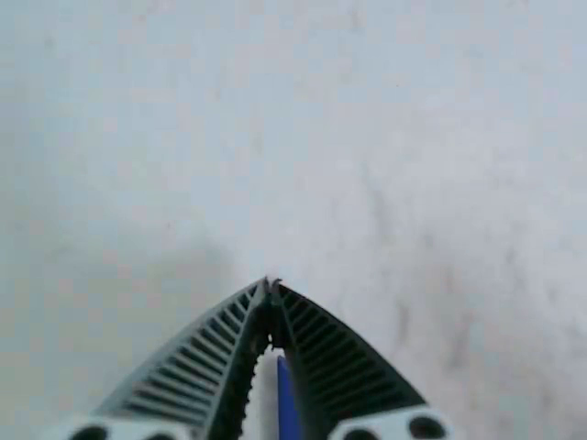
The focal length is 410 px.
Of the surface at 320,423 and the surface at 385,156, the one sitting further away is the surface at 385,156.
Of the two, the surface at 220,369 and the surface at 280,152, the farther is the surface at 280,152.
The camera sees the surface at 252,170 at a depth of 6 inches.
Straight-line distance, the surface at 220,369 to the surface at 193,262: 2 inches.
Relative to the camera, the surface at 116,339 sits at a depth of 5 inches.
